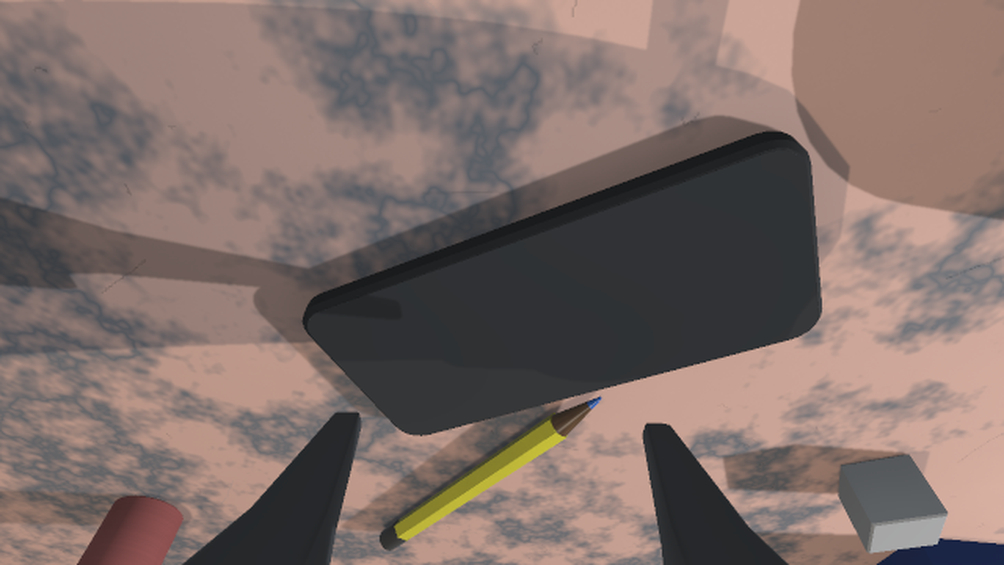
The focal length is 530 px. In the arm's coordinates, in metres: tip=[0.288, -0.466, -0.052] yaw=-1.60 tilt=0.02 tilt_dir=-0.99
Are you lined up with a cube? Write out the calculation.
Cube: pixel (891, 504)
Spot straight below the gripper: (502, 338)
Gap right in the image ≈ 0.155 m
Gap up in the image ≈ -0.076 m
Image right, in the arm's axes = (cos(yaw), sin(yaw)) = (cos(-1.60), sin(-1.60)) = (-0.029, -1.000)
Image up, in the arm's axes = (-sin(yaw), cos(yaw)) = (1.000, -0.029)
Move = gap right × image right + gap up × image up = 0.155 × (-0.029, -1.000) + (-0.076) × (1.000, -0.029) = (-0.080, -0.153) m
New position = tip + move = (0.288, -0.466) + (-0.080, -0.153) = (0.208, -0.619) m
Length of the move = √((-0.080)² + (-0.153)²) = 0.173 m
Lined up (within 0.02 m)? 0.173 ≥ 0.02, so no
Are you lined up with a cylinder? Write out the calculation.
Cylinder: pixel (134, 532)
Spot straight below the gripper: (502, 338)
Gap right in the image ≈ -0.163 m
Gap up in the image ≈ -0.120 m
Image right, in the arm's axes = (cos(yaw), sin(yaw)) = (cos(-1.60), sin(-1.60)) = (-0.029, -1.000)
Image up, in the arm's axes = (-sin(yaw), cos(yaw)) = (1.000, -0.029)
Move = gap right × image right + gap up × image up = -0.163 × (-0.029, -1.000) + (-0.120) × (1.000, -0.029) = (-0.115, 0.166) m
New position = tip + move = (0.288, -0.466) + (-0.115, 0.166) = (0.173, -0.300) m
Length of the move = √((-0.115)² + 0.166²) = 0.202 m
Lined up (within 0.02 m)? 0.202 ≥ 0.02, so no
